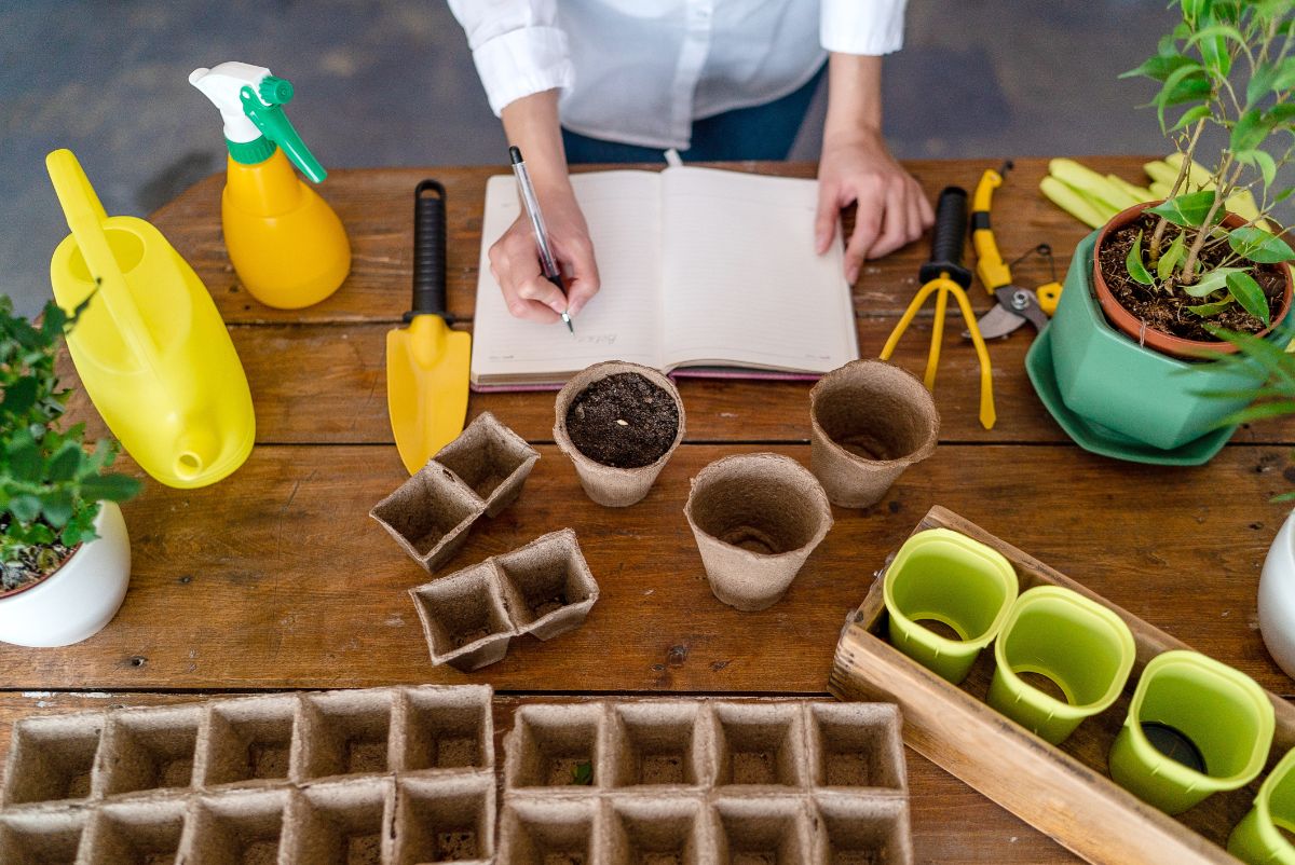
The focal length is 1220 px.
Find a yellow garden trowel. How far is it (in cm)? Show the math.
Location: (426, 346)
Endpoints: (416, 470), (432, 180)
Span in the image = sqrt((432 - 416)^2 + (470 - 180)^2) = 290 px
Actual span: about 22.0 cm
Distance from the camera = focal length * actual span / span in the image = 1220 * 22.0 / 290 = 92.6 cm
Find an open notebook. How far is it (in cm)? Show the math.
Location: (679, 282)
Endpoints: (477, 299), (842, 269)
Span in the image = sqrt((842 - 477)^2 + (299 - 269)^2) = 366 px
Actual span: about 28.9 cm
Distance from the camera = focal length * actual span / span in the image = 1220 * 28.9 / 366 = 96.3 cm
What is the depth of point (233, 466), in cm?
88.6
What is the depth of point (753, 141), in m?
1.288
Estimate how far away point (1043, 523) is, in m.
0.867
